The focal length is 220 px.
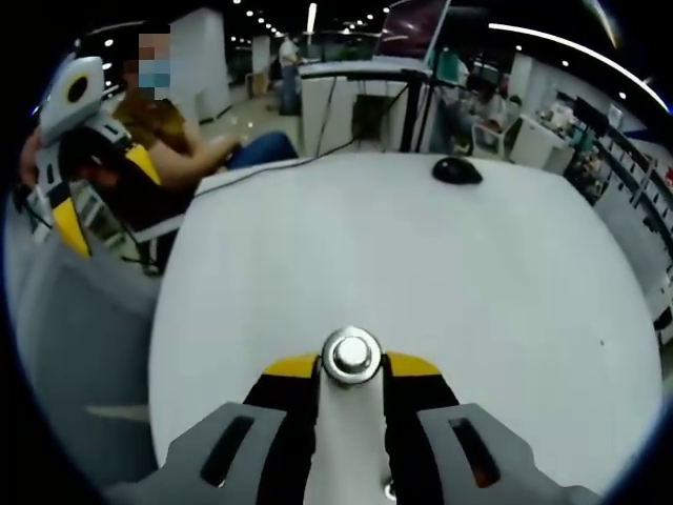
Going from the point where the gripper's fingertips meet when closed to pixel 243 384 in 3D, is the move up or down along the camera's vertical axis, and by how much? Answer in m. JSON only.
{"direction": "down", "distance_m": 0.045}

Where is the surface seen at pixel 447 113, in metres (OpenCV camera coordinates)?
(0.848, -1.187, 1.416)

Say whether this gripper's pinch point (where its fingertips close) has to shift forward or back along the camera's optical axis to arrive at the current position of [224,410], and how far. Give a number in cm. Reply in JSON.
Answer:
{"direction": "back", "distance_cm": 7.5}

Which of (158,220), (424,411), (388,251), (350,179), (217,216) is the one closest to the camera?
(424,411)

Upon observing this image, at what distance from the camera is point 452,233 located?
0.267 metres

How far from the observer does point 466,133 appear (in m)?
1.404

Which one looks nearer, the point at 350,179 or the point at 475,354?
the point at 475,354

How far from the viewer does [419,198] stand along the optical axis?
12.24 inches

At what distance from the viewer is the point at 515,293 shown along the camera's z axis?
20.9cm

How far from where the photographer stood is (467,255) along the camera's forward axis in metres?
0.245

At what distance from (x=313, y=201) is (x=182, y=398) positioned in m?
0.285

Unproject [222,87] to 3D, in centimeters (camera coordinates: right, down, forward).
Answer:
(-242.6, -336.5, 296.8)

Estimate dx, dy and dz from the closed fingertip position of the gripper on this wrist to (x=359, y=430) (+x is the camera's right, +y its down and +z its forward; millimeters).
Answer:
(7, 71, 7)

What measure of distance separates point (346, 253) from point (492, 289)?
6.88 inches

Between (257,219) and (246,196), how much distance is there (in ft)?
0.209

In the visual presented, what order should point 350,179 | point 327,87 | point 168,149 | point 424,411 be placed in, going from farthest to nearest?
1. point 327,87
2. point 168,149
3. point 350,179
4. point 424,411

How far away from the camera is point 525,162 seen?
1915 millimetres

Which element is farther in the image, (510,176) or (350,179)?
(510,176)

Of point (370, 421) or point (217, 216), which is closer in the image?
point (370, 421)

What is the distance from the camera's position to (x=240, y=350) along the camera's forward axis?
170 millimetres

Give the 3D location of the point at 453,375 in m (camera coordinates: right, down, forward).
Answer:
(0.095, 0.103, 0.158)

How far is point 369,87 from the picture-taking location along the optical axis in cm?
138.5

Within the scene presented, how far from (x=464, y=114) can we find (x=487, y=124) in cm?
22.0

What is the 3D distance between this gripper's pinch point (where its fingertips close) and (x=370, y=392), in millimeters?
56

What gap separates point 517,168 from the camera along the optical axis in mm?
448

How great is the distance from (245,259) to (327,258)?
0.093 metres

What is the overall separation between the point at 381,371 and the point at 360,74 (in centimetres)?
46.0
